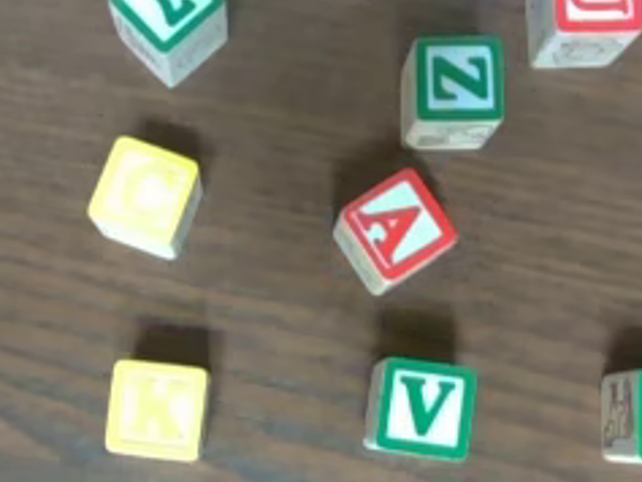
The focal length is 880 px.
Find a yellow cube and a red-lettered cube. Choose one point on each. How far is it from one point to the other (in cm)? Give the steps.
Yellow cube: pixel (158, 404), depth ≈ 28.5 cm
Red-lettered cube: pixel (391, 223), depth ≈ 29.0 cm
Gap across the image ≈ 9.6 cm
Depth gap = 29.0 - 28.5 = 0.5 cm
Distance = √(gap across the image² + depth gap²) = √(9.6² + 0.5²) = 9.6 cm
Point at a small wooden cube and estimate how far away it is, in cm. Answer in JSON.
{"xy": [169, 4], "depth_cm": 29.8}
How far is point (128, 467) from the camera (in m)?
0.312
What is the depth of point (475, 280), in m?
0.318
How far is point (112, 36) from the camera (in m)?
0.329
